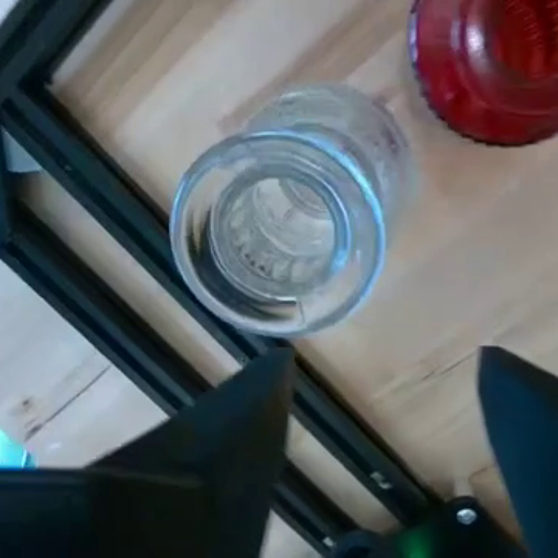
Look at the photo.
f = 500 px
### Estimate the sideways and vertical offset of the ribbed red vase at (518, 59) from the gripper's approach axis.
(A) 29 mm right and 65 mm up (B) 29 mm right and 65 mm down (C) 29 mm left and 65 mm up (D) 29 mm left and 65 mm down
A

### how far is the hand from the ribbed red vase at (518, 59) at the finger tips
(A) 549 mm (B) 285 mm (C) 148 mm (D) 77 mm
D

